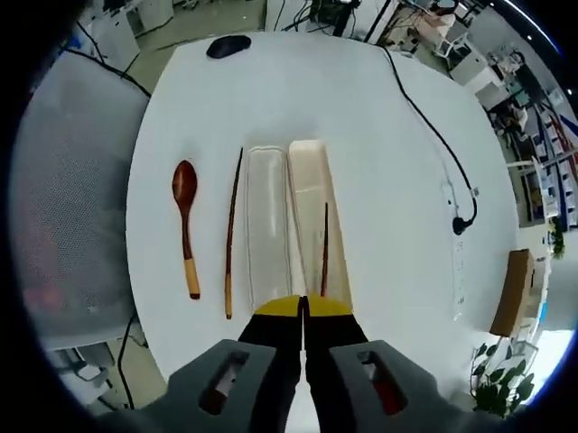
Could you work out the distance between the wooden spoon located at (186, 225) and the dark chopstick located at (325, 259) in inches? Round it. Approx. 7 in.
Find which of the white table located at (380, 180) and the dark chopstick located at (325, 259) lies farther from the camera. The white table.
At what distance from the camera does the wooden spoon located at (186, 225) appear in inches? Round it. Approx. 9 in.
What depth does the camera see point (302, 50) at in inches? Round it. Approx. 13 in.
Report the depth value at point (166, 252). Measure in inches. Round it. Approx. 8 in.
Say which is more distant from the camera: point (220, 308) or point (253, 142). Point (253, 142).
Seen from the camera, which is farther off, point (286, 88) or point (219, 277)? Point (286, 88).
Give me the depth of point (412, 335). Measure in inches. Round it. Approx. 9 in.
